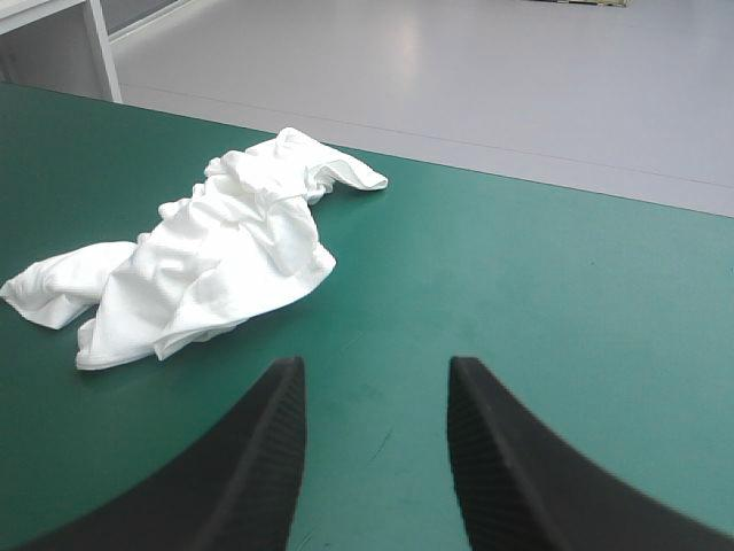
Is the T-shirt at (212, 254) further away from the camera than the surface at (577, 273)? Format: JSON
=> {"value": false}
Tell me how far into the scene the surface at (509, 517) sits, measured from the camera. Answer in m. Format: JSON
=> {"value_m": 0.076}
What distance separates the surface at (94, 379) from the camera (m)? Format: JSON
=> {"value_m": 0.438}
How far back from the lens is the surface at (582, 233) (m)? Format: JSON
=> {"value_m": 0.619}
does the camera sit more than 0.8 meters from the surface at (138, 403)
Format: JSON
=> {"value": false}
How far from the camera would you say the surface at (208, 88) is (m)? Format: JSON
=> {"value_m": 2.902}
